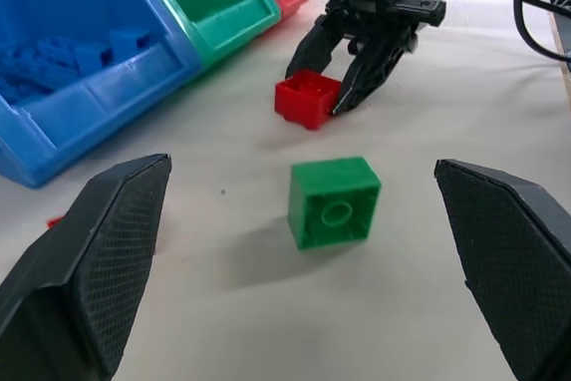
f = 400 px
Using column numbers that increase to the right, is the column of the green block located at (333, 192) the bigger number compared with the blue block located at (43, 104)?
[A] yes
[B] no
Answer: A
Turn the image upside down: which of the green block located at (333, 192) or the red block located at (307, 96) would now appear higher?
[A] the green block
[B] the red block
Answer: A
Which of the blue block located at (43, 104) or the red block located at (307, 96) could be slid left, as the camera sees it, without getting any closer to the other?
[A] the red block
[B] the blue block
Answer: B
Moving straight from the camera at a steady speed, which of the red block located at (307, 96) or the green block located at (333, 192) would be reached later?
[A] the green block
[B] the red block
Answer: B
